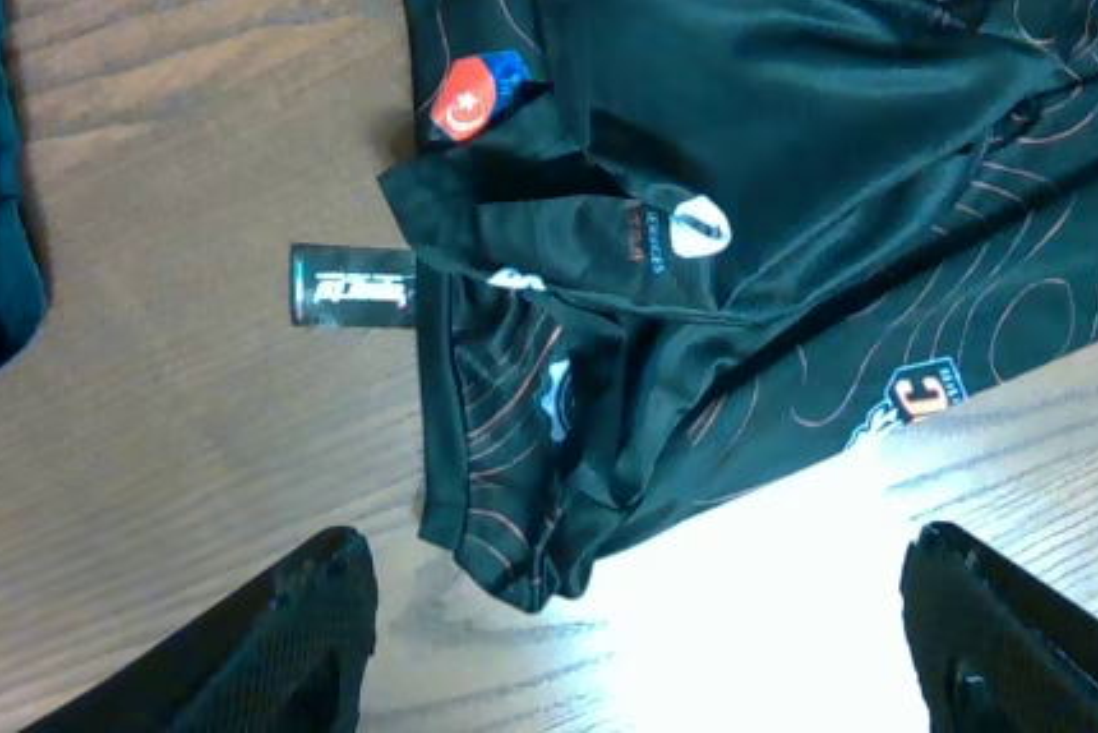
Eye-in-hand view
the small dark tag at (348, 282) breadth:
0.029 meters
the small dark tag at (348, 282) real-world length:
0.045 meters
camera-to-small dark tag at (348, 282) distance:
0.313 meters
